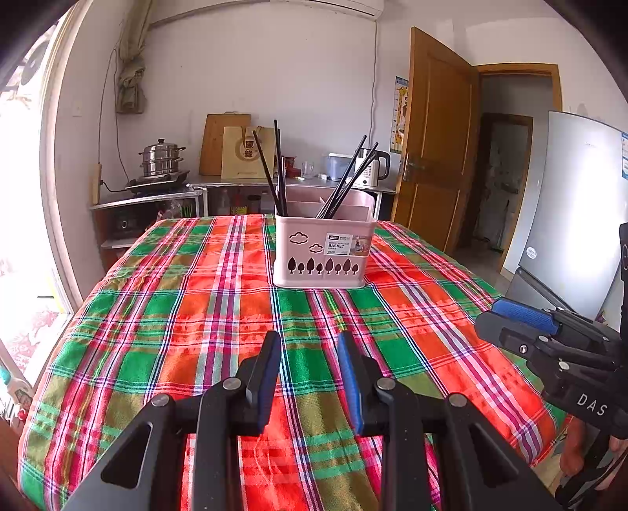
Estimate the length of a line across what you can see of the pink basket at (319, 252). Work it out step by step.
Real span: about 13.9 cm
Edges: (276, 236), (371, 241)
Apparent span = sqrt((371 - 276)^2 + (241 - 236)^2) = 95 px
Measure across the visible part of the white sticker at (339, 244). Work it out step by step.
Real span: about 3.9 cm
Edges: (325, 243), (351, 246)
Apparent span = sqrt((351 - 325)^2 + (246 - 243)^2) = 26 px
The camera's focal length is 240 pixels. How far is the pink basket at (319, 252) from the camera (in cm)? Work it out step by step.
Depth = focal length * real span / apparent span = 240 * 13.9 / 95 = 35.1 cm
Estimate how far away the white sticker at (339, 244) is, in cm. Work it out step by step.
Depth = focal length * real span / apparent span = 240 * 3.9 / 26 = 36.0 cm
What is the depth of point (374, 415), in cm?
6.7
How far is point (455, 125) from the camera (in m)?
1.277
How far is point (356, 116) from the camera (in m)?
1.507
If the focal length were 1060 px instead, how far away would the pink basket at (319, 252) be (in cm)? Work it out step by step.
Depth = focal length * real span / apparent span = 1060 * 13.9 / 95 = 155.1 cm
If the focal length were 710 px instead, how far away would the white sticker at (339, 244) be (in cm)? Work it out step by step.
Depth = focal length * real span / apparent span = 710 * 3.9 / 26 = 106.5 cm
